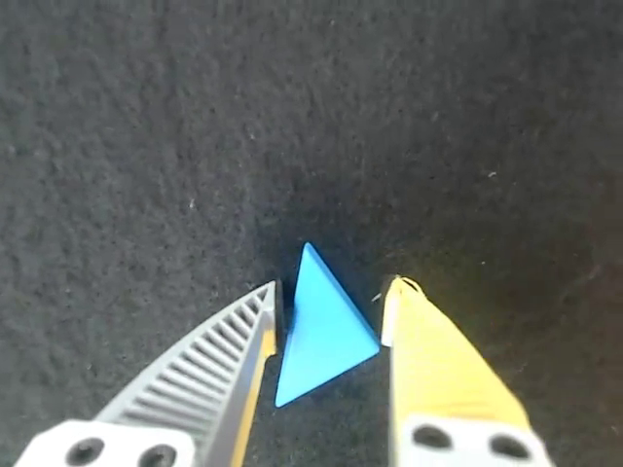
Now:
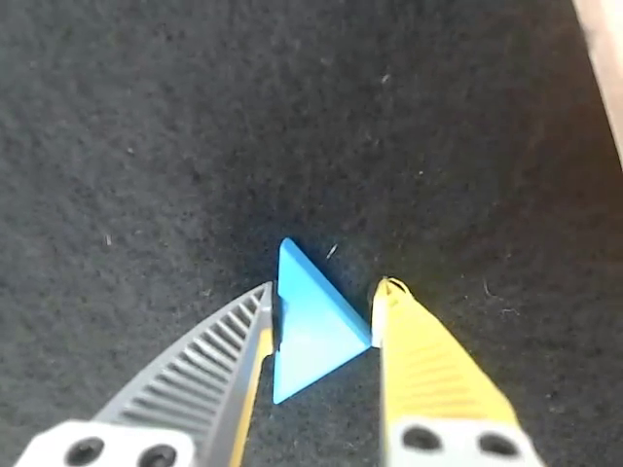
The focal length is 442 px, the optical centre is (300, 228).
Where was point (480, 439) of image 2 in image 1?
on the gripper
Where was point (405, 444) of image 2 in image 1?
on the gripper
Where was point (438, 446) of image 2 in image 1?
on the gripper
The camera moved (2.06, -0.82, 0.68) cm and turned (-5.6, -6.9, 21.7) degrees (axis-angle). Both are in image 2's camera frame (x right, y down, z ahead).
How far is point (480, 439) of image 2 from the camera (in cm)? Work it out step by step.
Match in image 1: it moves with the camera, so can't triangulate
Estimated depth ≈ 7.3 cm
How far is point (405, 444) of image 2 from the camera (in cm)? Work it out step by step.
Match in image 1: it moves with the camera, so can't triangulate
Estimated depth ≈ 7.4 cm
